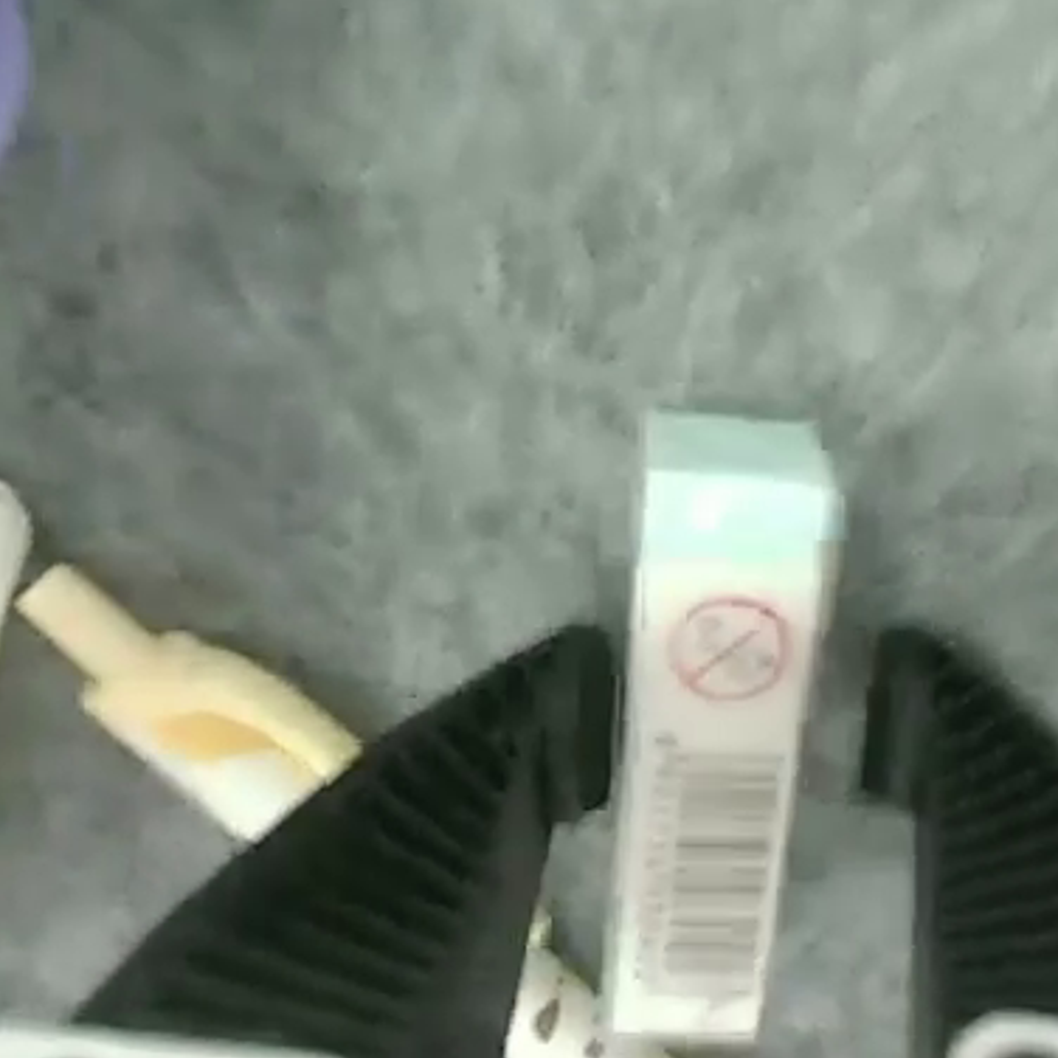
[request] Checking: how far is the white eraser from my camera right now (m)? Digits only.
[reply] 0.12
